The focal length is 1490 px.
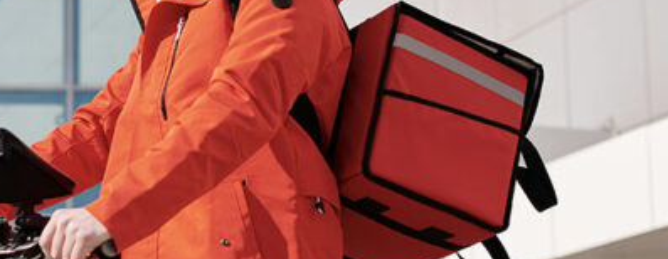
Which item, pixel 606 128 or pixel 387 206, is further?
pixel 606 128

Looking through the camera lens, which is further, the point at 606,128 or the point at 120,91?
the point at 606,128

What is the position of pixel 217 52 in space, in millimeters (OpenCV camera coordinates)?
(-223, -147, 2868)

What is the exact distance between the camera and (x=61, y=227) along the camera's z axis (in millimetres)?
2444

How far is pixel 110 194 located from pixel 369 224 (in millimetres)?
626

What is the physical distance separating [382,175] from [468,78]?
0.33 metres

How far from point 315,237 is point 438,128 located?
1.13 feet

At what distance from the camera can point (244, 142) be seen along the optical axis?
2598 mm

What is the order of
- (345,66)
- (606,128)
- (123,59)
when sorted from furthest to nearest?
(123,59)
(606,128)
(345,66)

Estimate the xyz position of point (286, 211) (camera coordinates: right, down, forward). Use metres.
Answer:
(-0.08, 0.15, 2.67)

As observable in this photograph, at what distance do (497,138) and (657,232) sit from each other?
23.0ft

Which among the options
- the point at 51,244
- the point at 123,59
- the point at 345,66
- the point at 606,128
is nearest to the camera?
the point at 51,244

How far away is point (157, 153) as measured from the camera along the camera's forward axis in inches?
100

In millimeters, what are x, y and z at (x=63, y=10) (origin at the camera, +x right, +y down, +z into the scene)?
(-2544, -1115, 13899)

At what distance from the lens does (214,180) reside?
2.57 meters

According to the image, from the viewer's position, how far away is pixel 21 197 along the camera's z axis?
267cm

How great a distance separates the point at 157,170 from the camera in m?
2.51

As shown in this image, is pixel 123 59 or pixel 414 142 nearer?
pixel 414 142

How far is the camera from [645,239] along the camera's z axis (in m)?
10.1

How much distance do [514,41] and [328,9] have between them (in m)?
10.2

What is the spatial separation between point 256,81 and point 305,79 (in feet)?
0.45

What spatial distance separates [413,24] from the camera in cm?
294

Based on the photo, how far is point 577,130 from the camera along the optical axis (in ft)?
35.2
